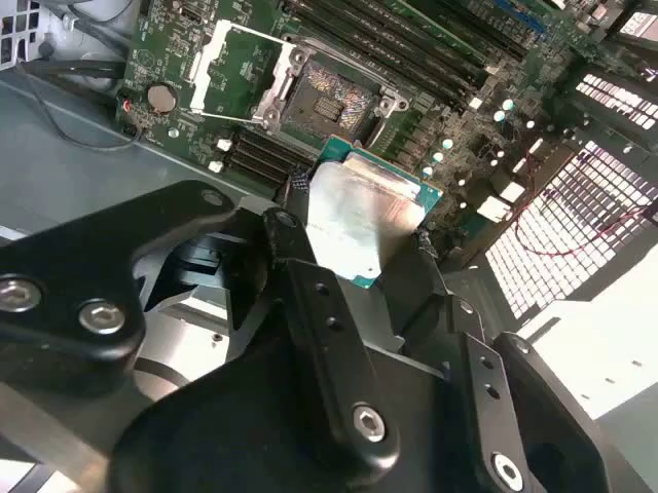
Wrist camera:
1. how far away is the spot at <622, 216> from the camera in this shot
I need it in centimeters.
23.0 cm
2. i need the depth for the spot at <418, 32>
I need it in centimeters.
27.2 cm
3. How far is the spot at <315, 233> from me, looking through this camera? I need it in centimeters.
14.7 cm
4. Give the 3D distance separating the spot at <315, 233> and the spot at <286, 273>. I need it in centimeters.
6.0 cm
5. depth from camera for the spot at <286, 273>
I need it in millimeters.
88 mm
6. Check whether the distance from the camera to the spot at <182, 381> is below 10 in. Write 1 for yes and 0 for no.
0
